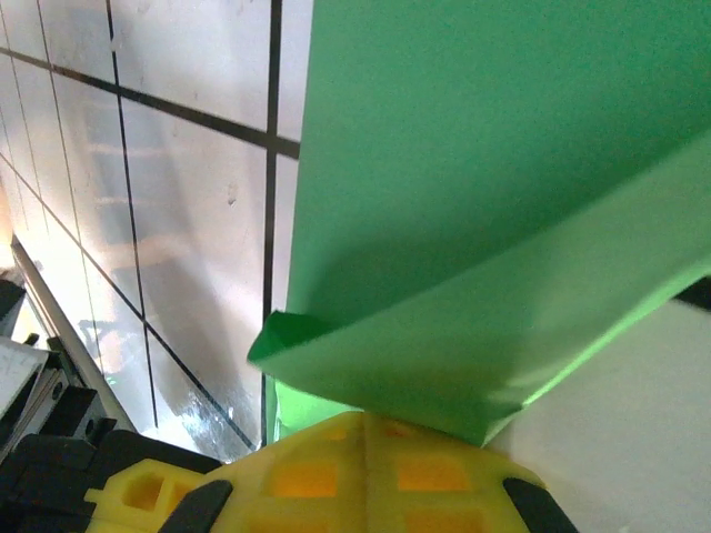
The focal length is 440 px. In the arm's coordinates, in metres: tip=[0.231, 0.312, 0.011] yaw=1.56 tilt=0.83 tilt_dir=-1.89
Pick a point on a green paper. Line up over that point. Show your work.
Green paper: at (502, 197)
Spot straight below the gripper: (371, 429)
Error right in the picture ≈ 0.029 m
Error up in the picture ≈ 0.050 m
Picture right, in the arm's axes = (cos(yaw), sin(yaw)) = (cos(1.56), sin(1.56)) = (0.011, 1.000)
Picture up, in the arm's axes = (-sin(yaw), cos(yaw)) = (-1.000, 0.011)
Move = error right · picture right + error up · picture up = 0.029 · (0.011, 1.000) + 0.050 · (-1.000, 0.011) = (-0.050, 0.030) m
Target = tip + move = (0.231, 0.312) + (-0.050, 0.030) = (0.181, 0.342) m
Distance to move = √((-0.050)² + 0.030²) = 0.058 m
Lined up to begin with (within 0.02 m)? 0.058 ≥ 0.02, so no
